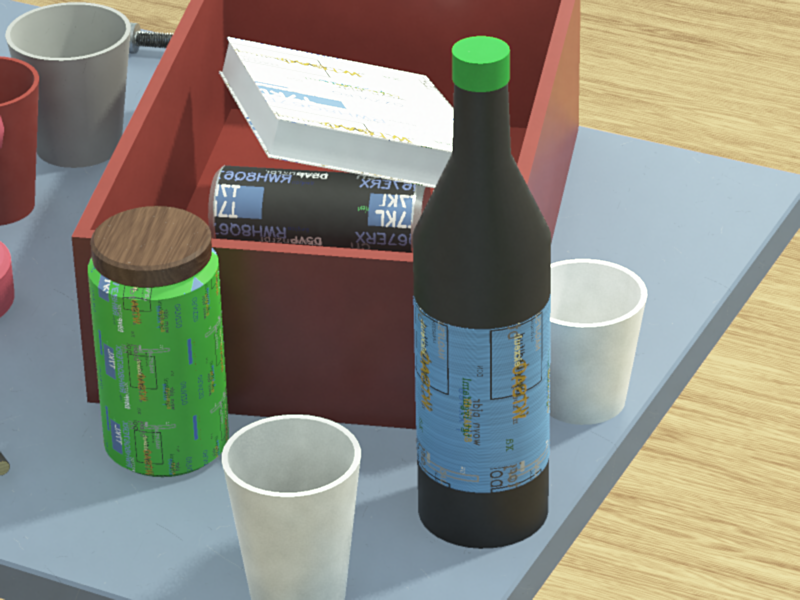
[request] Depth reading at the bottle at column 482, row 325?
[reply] Approx. 5.1 feet.
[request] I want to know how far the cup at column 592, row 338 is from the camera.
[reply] Approx. 5.6 feet.
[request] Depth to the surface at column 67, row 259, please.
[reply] Approx. 6.3 feet.
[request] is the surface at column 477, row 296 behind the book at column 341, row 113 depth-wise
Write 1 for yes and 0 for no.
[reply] 0
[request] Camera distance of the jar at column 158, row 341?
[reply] Approx. 5.4 feet.
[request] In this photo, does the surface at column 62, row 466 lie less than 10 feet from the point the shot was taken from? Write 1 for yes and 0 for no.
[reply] 1
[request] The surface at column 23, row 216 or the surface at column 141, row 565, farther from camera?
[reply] The surface at column 23, row 216.
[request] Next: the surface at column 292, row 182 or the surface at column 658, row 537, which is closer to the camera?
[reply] The surface at column 292, row 182.
